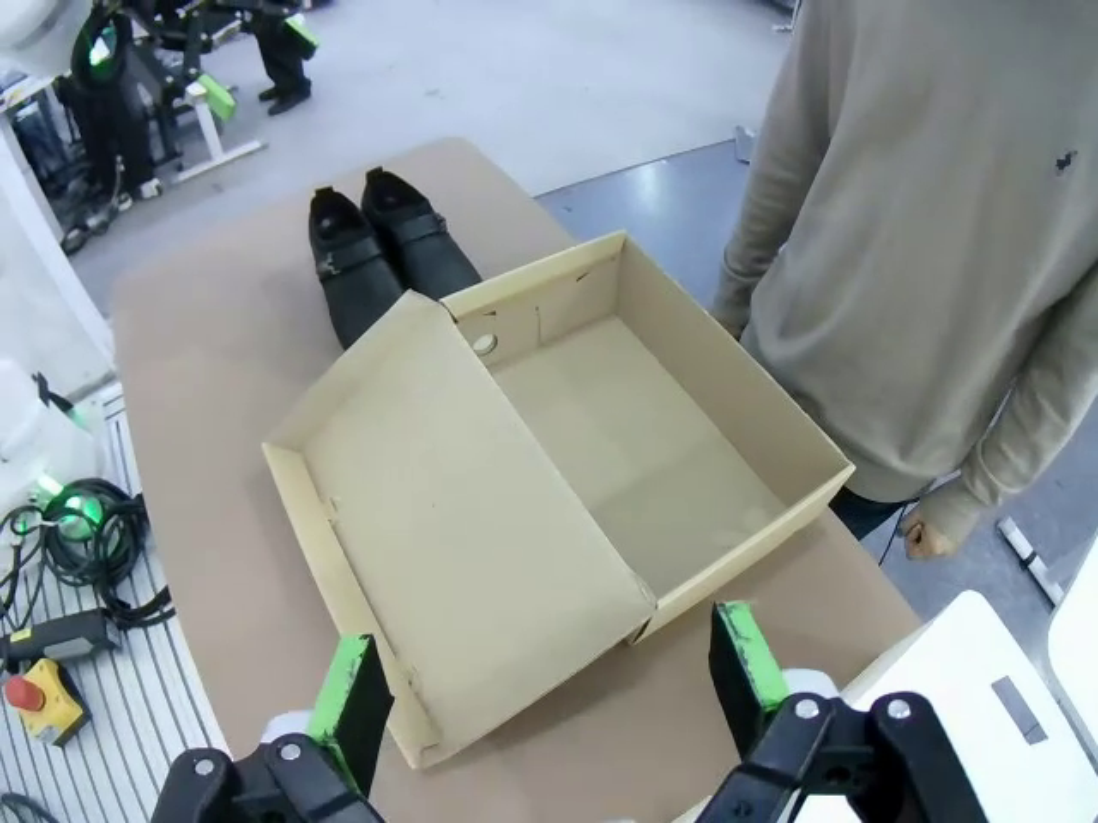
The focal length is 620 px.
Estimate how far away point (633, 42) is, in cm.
335.9
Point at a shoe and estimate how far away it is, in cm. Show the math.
Position in the image: (433, 266)
Endpoints: (386, 251), (441, 216)
Size in the image = √((441 − 386)² + (251 − 216)²) = 65 px
Real size ≈ 7.4 cm
Depth = focal length × real size ÷ size in the image = 620 × 7.4 ÷ 65 = 70.6 cm
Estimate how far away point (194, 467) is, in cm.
58.7
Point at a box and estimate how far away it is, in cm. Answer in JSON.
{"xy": [542, 458], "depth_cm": 46.7}
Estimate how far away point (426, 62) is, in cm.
308.4
